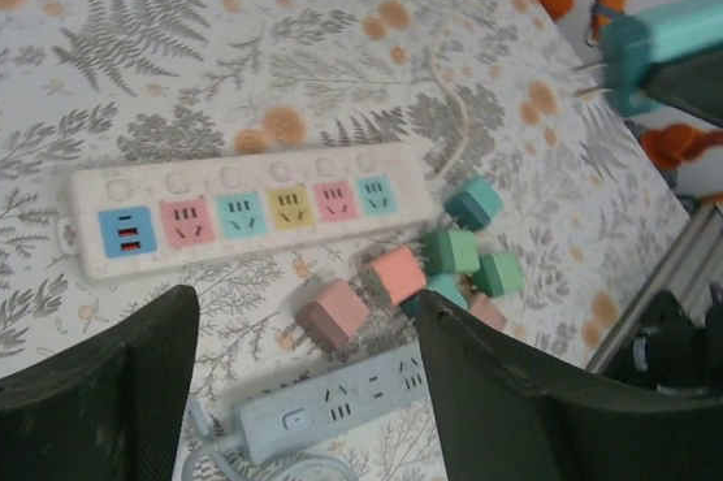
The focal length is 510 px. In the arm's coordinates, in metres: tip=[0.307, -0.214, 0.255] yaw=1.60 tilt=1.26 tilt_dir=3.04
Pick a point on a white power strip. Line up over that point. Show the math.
White power strip: pixel (249, 199)
Where the gripper would land: (173, 372)
Error right in the picture ≈ 0.040 m
Error up in the picture ≈ 0.129 m
Picture right, in the arm's axes = (cos(yaw), sin(yaw)) = (cos(1.60), sin(1.60)) = (-0.029, 1.000)
Picture up, in the arm's axes = (-sin(yaw), cos(yaw)) = (-1.000, -0.029)
Move = error right · picture right + error up · picture up = 0.040 · (-0.029, 1.000) + 0.129 · (-1.000, -0.029) = (-0.130, 0.036) m
Target = tip + move = (0.307, -0.214) + (-0.130, 0.036) = (0.177, -0.178) m
Distance to move = √((-0.130)² + 0.036²) = 0.135 m
Lined up before moving (within 0.02 m)? 0.135 ≥ 0.02, so no
